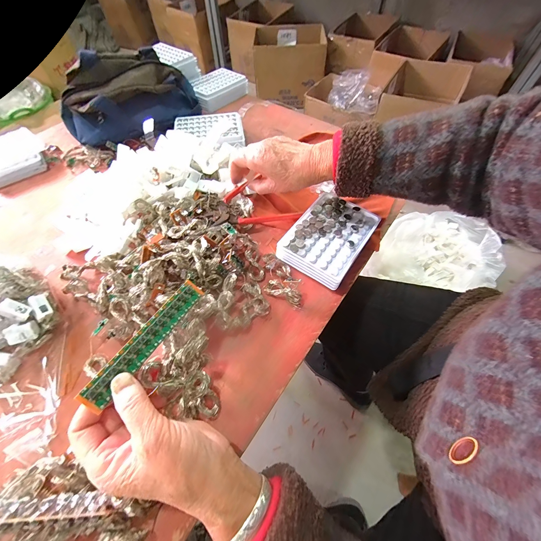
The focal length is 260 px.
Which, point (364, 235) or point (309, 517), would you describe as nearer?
point (309, 517)

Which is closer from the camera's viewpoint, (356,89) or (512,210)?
(512,210)

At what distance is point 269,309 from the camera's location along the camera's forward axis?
1.045 ft

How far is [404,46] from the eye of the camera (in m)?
1.315

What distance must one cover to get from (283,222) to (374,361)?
0.930 feet

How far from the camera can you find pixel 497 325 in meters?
0.191

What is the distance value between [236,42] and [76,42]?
1254 millimetres

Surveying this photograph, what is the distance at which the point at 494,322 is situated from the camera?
0.194 metres

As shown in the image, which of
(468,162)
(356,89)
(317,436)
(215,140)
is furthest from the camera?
(356,89)

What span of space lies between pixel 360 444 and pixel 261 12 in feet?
7.757

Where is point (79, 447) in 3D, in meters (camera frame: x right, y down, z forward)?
(-0.140, 0.130, 0.188)

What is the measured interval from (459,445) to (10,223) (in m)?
0.640

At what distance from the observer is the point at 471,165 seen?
27.0cm

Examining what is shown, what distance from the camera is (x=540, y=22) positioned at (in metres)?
1.438

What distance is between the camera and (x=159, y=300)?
0.277 metres

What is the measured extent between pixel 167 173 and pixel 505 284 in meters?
1.158

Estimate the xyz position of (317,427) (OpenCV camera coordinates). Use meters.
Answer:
(0.131, 0.438, 0.718)

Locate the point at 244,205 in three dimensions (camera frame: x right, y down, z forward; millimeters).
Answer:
(-39, -97, 384)

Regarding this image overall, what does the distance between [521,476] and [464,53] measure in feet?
5.746

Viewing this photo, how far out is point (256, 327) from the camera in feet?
1.012

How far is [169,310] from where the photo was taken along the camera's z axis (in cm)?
24.2

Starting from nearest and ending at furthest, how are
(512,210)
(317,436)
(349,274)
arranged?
(512,210), (349,274), (317,436)

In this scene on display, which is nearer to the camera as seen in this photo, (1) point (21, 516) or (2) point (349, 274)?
(1) point (21, 516)
